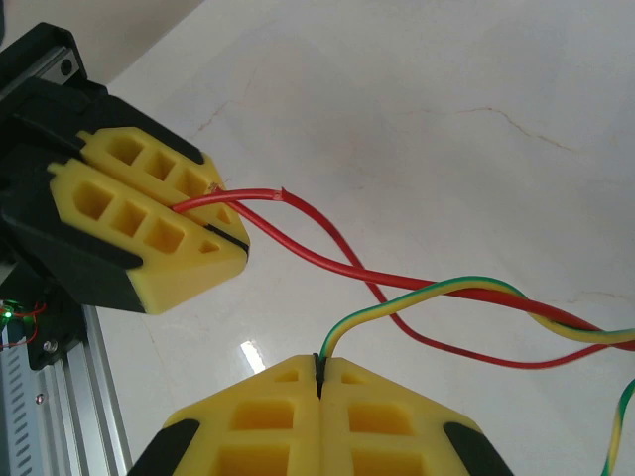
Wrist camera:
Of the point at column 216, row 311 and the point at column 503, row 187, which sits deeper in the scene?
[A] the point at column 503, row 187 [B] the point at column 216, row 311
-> B
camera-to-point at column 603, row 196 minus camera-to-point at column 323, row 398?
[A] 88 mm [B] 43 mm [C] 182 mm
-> C
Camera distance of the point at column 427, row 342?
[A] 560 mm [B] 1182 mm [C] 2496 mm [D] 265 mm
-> D
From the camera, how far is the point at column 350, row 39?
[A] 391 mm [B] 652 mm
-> A
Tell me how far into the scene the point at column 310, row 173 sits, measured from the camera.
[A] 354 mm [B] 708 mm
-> A
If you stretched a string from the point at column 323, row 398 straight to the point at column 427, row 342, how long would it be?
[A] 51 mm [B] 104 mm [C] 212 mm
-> C
